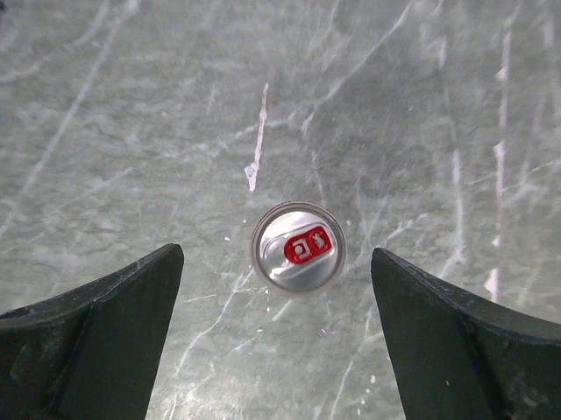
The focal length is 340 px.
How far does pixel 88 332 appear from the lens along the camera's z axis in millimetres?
78

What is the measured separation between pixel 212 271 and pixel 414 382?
23.7 cm

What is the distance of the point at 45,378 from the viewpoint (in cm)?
6.4

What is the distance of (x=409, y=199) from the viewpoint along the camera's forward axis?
312 millimetres

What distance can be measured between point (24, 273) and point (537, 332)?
15.59 inches

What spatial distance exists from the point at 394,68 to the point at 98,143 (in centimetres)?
29.5

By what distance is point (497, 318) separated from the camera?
7.7cm

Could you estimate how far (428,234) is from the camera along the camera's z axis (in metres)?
0.308

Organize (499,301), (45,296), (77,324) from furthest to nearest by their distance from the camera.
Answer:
(45,296), (499,301), (77,324)

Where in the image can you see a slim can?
(298, 247)

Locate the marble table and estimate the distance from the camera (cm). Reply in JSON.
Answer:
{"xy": [131, 131], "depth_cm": 33.2}

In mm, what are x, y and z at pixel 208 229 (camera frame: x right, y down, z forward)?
(-66, 16, 320)

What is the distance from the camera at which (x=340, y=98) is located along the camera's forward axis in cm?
32.3

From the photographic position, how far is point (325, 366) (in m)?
0.303

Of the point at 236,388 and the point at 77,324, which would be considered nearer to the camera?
the point at 77,324

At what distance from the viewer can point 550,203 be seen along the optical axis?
11.98 inches

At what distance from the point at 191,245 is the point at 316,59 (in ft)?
0.699

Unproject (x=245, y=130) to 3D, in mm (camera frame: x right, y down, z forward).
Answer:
(-32, -77, 326)

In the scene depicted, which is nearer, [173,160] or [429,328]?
[429,328]
